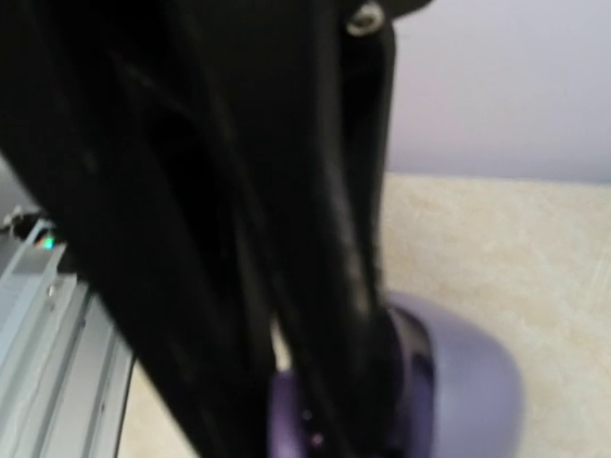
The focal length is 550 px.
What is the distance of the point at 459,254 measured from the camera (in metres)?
0.557

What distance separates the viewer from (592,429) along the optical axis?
345mm

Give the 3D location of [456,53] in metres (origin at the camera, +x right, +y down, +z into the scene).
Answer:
(0.206, -0.239, 0.726)

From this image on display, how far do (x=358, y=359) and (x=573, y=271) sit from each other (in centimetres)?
55.4

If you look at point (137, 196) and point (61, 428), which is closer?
point (137, 196)

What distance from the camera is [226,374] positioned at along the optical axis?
0.212 feet

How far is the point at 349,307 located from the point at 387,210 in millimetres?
587

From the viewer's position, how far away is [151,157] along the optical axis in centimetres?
6.2

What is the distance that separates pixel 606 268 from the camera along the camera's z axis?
55.7cm

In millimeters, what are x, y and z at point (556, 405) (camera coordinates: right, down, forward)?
(179, 125, 366)

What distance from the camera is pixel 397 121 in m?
0.759

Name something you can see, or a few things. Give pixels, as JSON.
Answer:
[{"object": "case", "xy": [474, 403]}]

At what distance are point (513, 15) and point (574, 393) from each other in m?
0.538

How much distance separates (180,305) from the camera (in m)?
0.061

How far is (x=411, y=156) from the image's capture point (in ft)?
2.585

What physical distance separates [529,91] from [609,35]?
15.4 cm

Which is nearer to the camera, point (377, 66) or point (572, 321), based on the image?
point (377, 66)

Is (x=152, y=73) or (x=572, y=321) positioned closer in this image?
(x=152, y=73)
